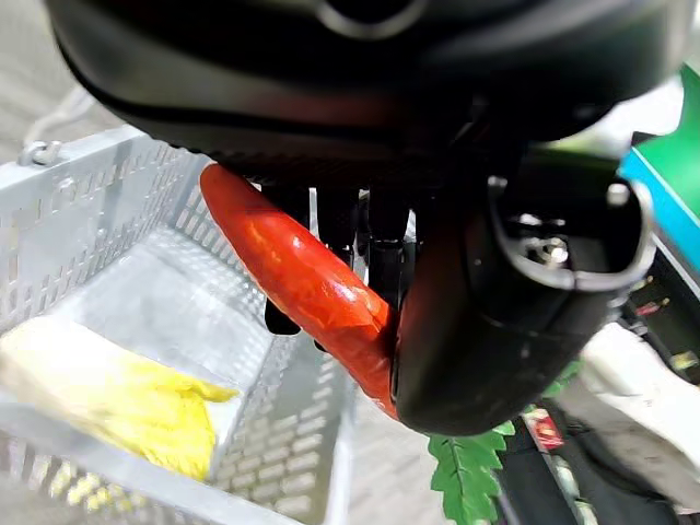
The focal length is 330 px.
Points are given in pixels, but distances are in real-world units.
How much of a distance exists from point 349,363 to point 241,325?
1.340 feet

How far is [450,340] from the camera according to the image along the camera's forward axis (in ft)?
0.210

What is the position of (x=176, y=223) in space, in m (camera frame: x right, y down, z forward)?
(-0.263, -0.074, 0.460)

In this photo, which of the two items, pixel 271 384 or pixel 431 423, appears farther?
pixel 271 384

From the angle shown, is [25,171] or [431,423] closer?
[431,423]

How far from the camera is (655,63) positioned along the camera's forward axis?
0.045m

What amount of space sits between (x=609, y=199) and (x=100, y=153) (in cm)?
30.4

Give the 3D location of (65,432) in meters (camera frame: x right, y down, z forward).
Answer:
(-0.134, 0.069, 0.146)

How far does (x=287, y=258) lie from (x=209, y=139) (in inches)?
1.26

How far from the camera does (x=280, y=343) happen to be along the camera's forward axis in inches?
17.97

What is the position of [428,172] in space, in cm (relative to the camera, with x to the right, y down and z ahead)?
(1.3, -2.2, 7.0)

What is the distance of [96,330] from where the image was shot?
0.319m

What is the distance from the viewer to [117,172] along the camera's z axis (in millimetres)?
273

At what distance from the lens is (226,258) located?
0.488m

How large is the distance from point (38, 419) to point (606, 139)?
22.0 cm

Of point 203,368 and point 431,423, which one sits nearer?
point 431,423

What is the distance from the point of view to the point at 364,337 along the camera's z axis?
0.083 metres

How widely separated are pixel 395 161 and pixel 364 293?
0.110 feet

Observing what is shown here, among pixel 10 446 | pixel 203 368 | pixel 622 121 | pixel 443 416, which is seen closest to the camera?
pixel 622 121

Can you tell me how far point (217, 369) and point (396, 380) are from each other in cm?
37.7

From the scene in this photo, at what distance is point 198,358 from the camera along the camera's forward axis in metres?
0.390

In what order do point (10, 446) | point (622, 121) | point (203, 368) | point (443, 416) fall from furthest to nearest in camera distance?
point (203, 368)
point (10, 446)
point (443, 416)
point (622, 121)

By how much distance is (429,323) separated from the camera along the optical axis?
6.9cm
